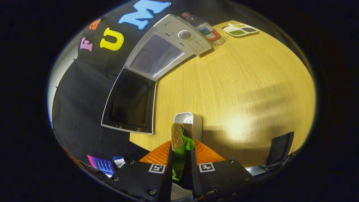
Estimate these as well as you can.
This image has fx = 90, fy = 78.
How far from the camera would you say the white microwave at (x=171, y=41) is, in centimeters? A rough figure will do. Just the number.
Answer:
25
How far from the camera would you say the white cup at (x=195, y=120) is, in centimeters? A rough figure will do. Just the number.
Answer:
20
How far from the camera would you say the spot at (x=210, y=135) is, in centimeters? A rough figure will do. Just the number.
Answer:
20
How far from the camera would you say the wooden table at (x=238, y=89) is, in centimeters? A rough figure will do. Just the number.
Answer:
19
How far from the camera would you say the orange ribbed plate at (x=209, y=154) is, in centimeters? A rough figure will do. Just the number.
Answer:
9
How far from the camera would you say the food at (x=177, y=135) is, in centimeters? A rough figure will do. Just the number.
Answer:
12
